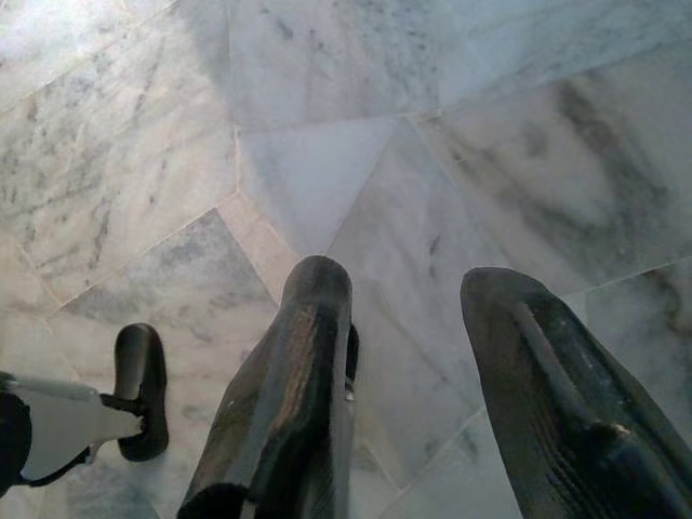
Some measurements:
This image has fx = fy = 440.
<question>Depth of the spot at pixel <168, 277> from the viewer? Reply in plain English.</question>
<answer>The spot at pixel <168, 277> sits about 65.9 cm away.</answer>
<question>Is distance camera to the spot at pixel <441, 191> smaller than 33 cm?</question>
<answer>no</answer>
<question>is the spot at pixel <633, 184> closer than 30 cm to the camera</question>
<answer>no</answer>
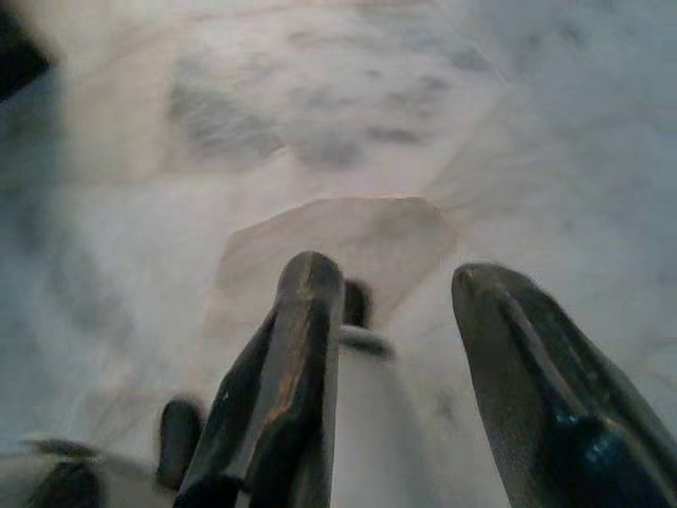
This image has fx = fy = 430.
<question>Depth of the spot at pixel <66, 173> from the viewer? Reply in plain English.</question>
<answer>The spot at pixel <66, 173> sits about 80.9 cm away.</answer>
<question>Is distance camera to the spot at pixel <496, 196> smaller than 100 cm?</question>
<answer>yes</answer>
<question>is the spot at pixel <223, 140> closer than 30 cm to the camera</question>
<answer>no</answer>
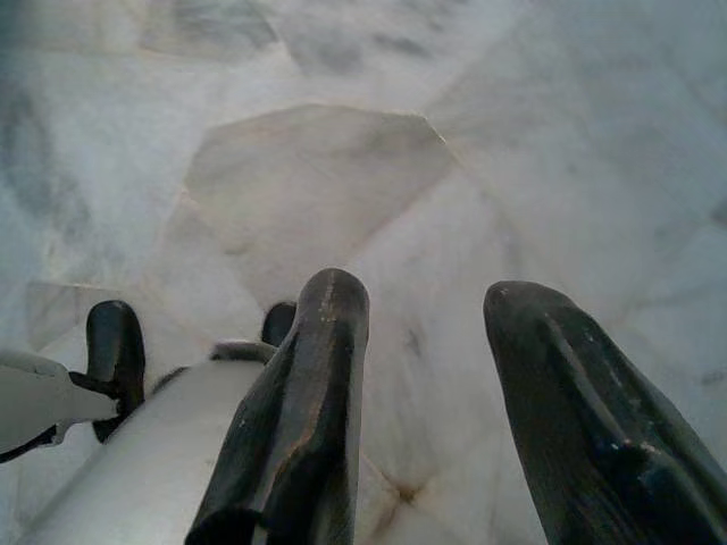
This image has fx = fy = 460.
<question>Depth of the spot at pixel <286, 349> from the viewer? Reply in plain English.</question>
<answer>The spot at pixel <286, 349> sits about 7.1 cm away.</answer>
<question>Is distance camera to the spot at pixel <352, 82> smaller than 30 cm?</question>
<answer>no</answer>
<question>is the spot at pixel <95, 91> closer than 100 cm to the camera</question>
<answer>yes</answer>
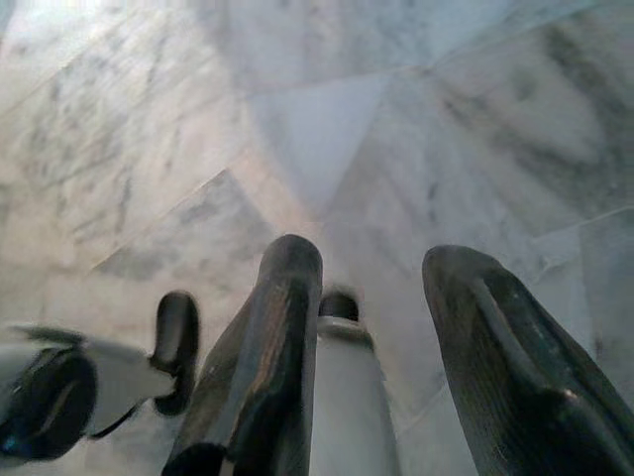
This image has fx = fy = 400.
<question>Depth of the spot at pixel <511, 361> from the viewer? Reply in plain English.</question>
<answer>The spot at pixel <511, 361> sits about 6.2 cm away.</answer>
<question>Is distance camera to the spot at pixel <245, 189> smaller than 90 cm?</question>
<answer>yes</answer>
<question>is the spot at pixel <261, 58> closer than 49 cm to the camera</question>
<answer>no</answer>
